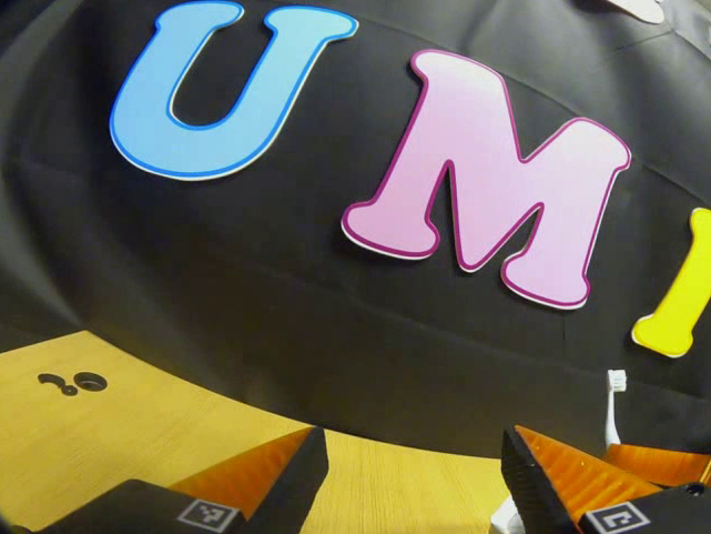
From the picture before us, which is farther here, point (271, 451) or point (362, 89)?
point (362, 89)

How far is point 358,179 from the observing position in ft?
1.315

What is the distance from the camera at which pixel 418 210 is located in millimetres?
405

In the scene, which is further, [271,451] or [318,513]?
[318,513]

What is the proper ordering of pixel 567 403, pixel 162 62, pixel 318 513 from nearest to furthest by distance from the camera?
pixel 318 513
pixel 162 62
pixel 567 403

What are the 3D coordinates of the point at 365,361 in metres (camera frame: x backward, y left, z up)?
(-0.455, -0.010, -0.141)

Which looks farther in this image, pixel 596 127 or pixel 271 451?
pixel 596 127

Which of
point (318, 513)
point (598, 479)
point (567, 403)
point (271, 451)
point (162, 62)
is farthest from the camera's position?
point (567, 403)

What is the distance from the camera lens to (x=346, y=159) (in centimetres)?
39.7

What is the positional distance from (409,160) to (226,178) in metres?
0.220

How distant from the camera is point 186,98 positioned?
1.227 feet

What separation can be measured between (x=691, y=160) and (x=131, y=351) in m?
1.012

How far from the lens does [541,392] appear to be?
0.451 metres

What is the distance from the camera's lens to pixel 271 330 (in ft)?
1.465

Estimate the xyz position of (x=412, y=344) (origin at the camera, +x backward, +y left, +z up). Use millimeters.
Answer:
(-445, -71, -114)

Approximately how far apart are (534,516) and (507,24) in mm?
615

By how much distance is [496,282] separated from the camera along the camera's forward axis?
1.387 ft

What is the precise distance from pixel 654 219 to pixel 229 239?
2.007 feet

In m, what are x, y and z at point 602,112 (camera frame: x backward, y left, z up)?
(-0.388, -0.354, 0.272)

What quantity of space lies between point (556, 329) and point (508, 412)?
0.542 ft

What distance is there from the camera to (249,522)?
69 millimetres

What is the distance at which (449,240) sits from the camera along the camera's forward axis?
1.357ft

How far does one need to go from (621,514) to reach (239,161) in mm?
451
